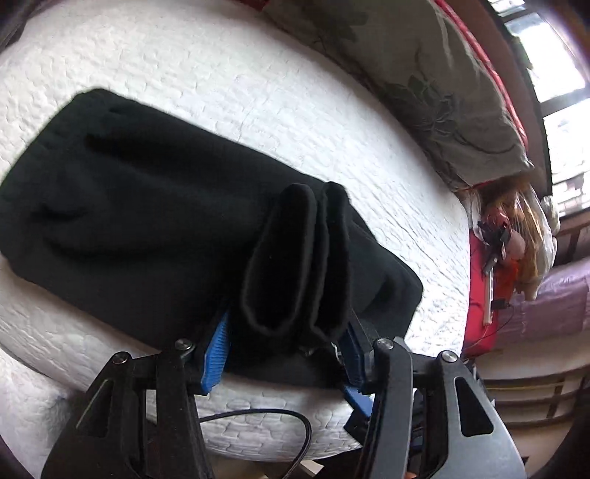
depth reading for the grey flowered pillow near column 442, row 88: 247 mm.
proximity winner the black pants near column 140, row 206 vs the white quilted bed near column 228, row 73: The black pants.
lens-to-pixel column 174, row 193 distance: 115 mm.
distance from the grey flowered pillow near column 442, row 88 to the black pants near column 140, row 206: 446 mm.
